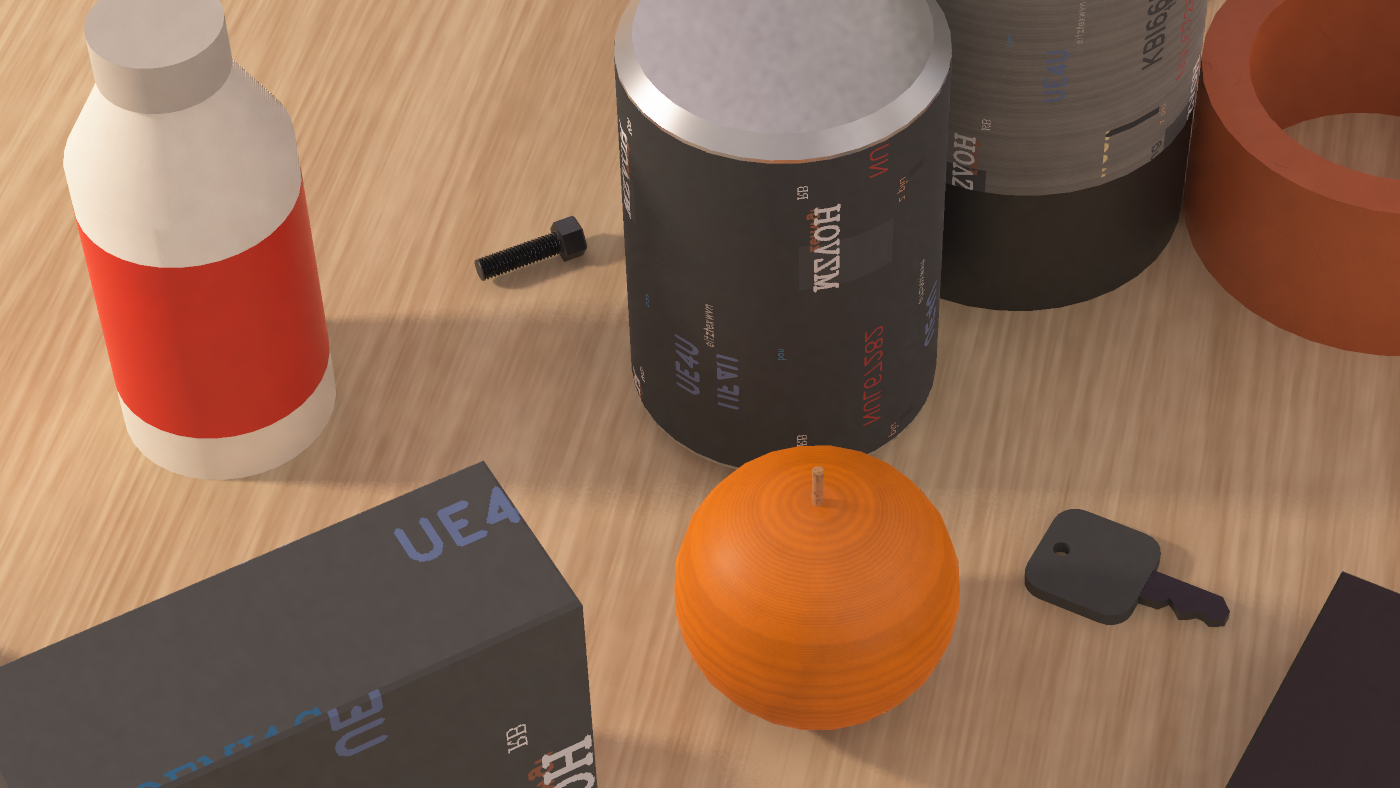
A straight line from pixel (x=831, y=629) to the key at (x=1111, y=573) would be 4 in long.
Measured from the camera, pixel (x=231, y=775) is 19 in away.
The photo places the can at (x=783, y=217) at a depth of 26 in.
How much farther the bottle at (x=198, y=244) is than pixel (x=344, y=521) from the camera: 7 in.
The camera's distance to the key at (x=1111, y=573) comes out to 28 in.
